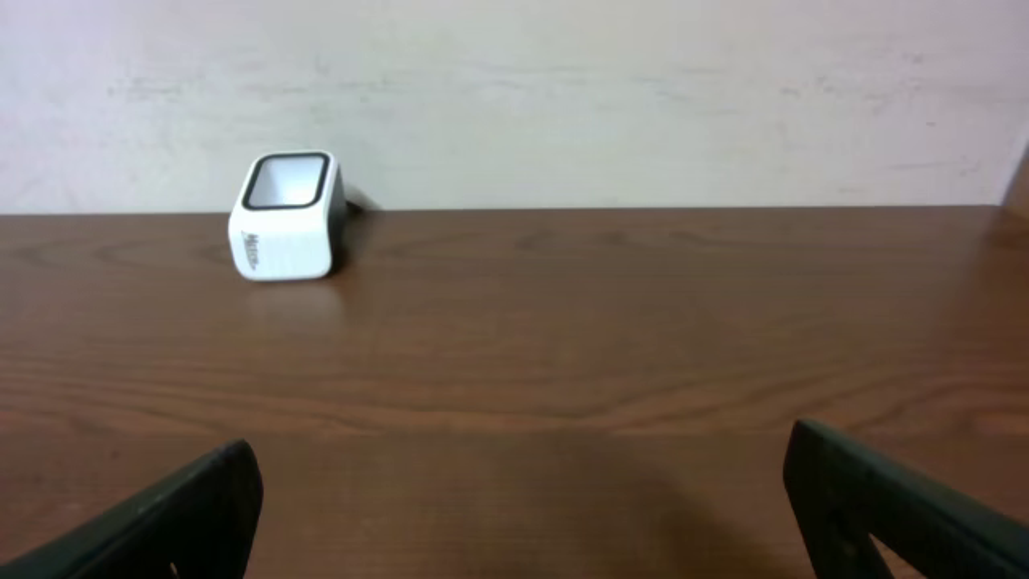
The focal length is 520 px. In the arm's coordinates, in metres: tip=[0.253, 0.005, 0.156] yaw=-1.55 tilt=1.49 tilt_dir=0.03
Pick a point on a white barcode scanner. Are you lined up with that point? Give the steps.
White barcode scanner: pixel (291, 203)
Spot straight below the gripper: below the picture
Offset right in the picture: about -0.204 m
Offset up in the picture: about 0.382 m
Picture right, in the arm's axes = (cos(yaw), sin(yaw)) = (cos(-1.55), sin(-1.55)) = (0.021, -1.000)
Picture up, in the arm's axes = (-sin(yaw), cos(yaw)) = (1.000, 0.021)
Move = offset right * picture right + offset up * picture up = -0.204 * (0.021, -1.000) + 0.382 * (1.000, 0.021) = (0.378, 0.212) m
Target = tip + move = (0.253, 0.005) + (0.378, 0.212) = (0.631, 0.217) m
Distance to move = sqrt(0.378^2 + 0.212^2) = 0.433 m
Lined up (within 0.02 m)? 0.433 >= 0.02, so no
